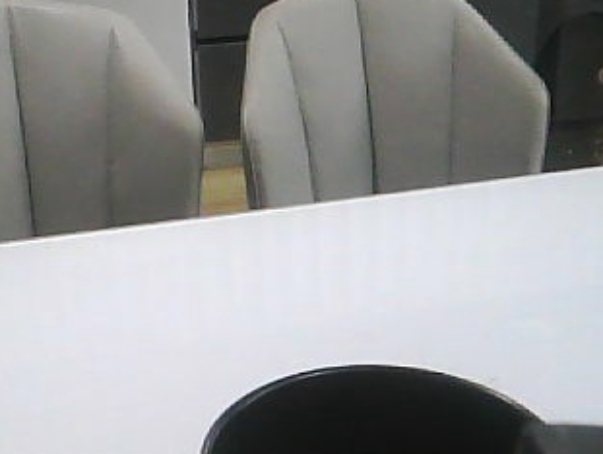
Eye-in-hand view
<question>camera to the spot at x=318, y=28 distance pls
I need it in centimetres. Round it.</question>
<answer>about 139 cm</answer>
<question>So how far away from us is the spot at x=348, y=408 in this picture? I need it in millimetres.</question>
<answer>about 507 mm</answer>
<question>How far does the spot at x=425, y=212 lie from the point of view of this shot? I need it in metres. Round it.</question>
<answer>about 0.97 m</answer>
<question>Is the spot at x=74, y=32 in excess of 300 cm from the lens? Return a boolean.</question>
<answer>false</answer>
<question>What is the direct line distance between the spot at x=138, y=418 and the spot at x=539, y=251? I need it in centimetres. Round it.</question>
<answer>about 43 cm</answer>
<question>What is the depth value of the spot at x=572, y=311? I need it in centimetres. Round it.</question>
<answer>about 77 cm</answer>
